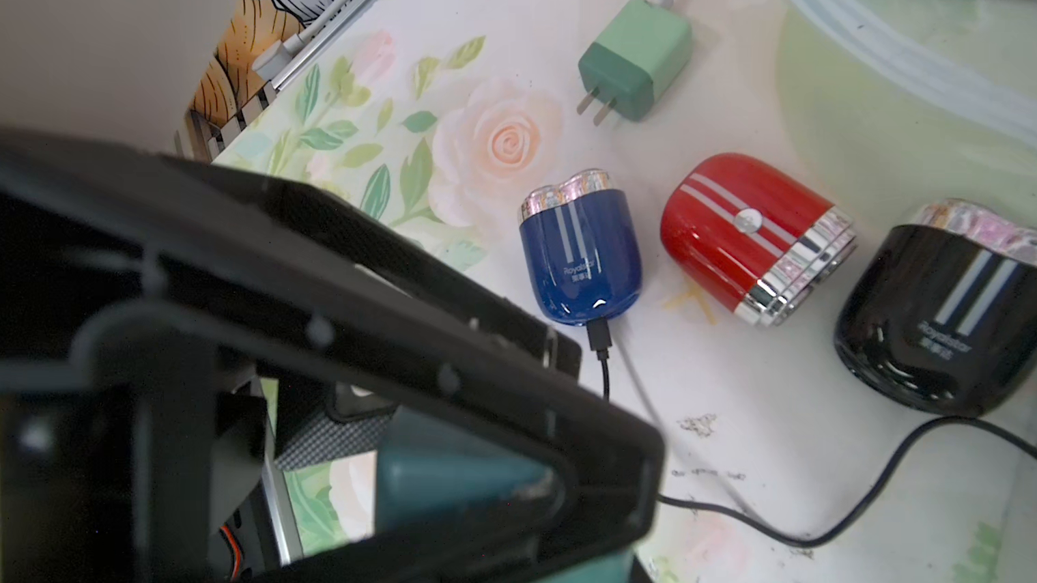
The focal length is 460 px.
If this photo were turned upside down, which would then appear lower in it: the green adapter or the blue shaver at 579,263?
the green adapter
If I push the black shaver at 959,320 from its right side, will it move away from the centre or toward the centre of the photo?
toward the centre
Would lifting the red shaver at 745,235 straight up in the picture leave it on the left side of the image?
no
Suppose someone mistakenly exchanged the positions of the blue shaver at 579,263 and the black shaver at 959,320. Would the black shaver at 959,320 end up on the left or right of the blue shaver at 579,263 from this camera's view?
left
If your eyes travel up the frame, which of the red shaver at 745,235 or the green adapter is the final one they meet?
the green adapter
